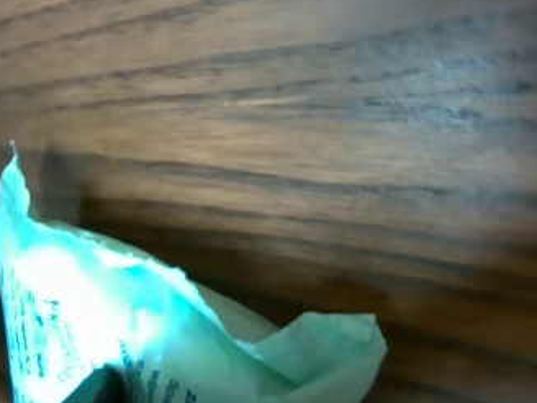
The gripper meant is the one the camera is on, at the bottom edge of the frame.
Tell me the up/down offset of the packet at (244, 390) relative to the end effector's line of sight in the wrist image.
Answer: Up by 19mm
how much to nudge the hand left or right for the packet at (244, 390)
Answer: Right by 4mm
